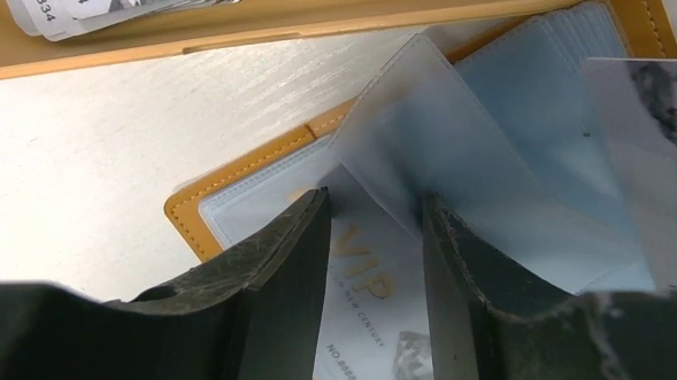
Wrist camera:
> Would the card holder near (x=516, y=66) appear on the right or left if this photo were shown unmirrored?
Right.
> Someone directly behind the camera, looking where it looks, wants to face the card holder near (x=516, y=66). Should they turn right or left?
Right.
